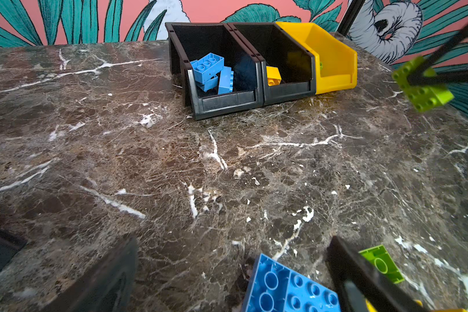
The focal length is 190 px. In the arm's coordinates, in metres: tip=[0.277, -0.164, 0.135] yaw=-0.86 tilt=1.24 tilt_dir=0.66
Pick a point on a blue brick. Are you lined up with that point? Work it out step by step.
Blue brick: pixel (227, 75)
Going straight down, the gripper lands at: (208, 291)
Gap right in the image ≈ 0.011 m
Gap up in the image ≈ 0.292 m
Image right, in the arm's axes = (cos(yaw), sin(yaw)) = (cos(-0.86), sin(-0.86)) = (0.652, -0.758)
Image up, in the arm's axes = (-sin(yaw), cos(yaw)) = (0.758, 0.652)
Move = gap right * image right + gap up * image up = 0.011 * (0.652, -0.758) + 0.292 * (0.758, 0.652) = (0.229, 0.182) m
New position = tip + move = (0.277, -0.164) + (0.229, 0.182) = (0.506, 0.018) m
Length of the move = sqrt(0.229^2 + 0.182^2) = 0.293 m
Lined up (within 0.02 m)? 0.293 >= 0.02, so no
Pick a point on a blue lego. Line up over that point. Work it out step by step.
Blue lego: pixel (281, 292)
Going straight down, the gripper lands at: (208, 291)
Gap right in the image ≈ 0.064 m
Gap up in the image ≈ -0.002 m
Image right, in the arm's axes = (cos(yaw), sin(yaw)) = (cos(-0.86), sin(-0.86)) = (0.652, -0.758)
Image up, in the arm's axes = (-sin(yaw), cos(yaw)) = (0.758, 0.652)
Move = gap right * image right + gap up * image up = 0.064 * (0.652, -0.758) + (-0.002) * (0.758, 0.652) = (0.040, -0.050) m
New position = tip + move = (0.277, -0.164) + (0.040, -0.050) = (0.317, -0.214) m
Length of the move = sqrt(0.040^2 + (-0.050)^2) = 0.064 m
Lined up before the move (within 0.02 m)? 0.064 >= 0.02, so no
